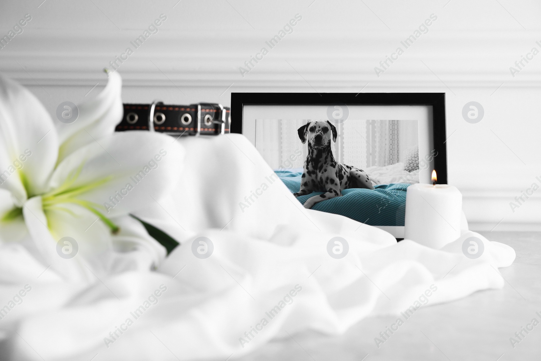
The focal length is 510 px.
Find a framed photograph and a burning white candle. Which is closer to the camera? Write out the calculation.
Framed photograph: pixel (353, 144), depth ≈ 80.8 cm
Burning white candle: pixel (432, 213), depth ≈ 55.2 cm
Depths: 55.2 < 80.8
Closer to the camera: burning white candle
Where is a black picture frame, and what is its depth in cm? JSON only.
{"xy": [355, 100], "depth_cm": 81.4}
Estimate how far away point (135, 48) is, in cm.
82.6
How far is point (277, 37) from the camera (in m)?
0.82
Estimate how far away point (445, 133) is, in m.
0.79
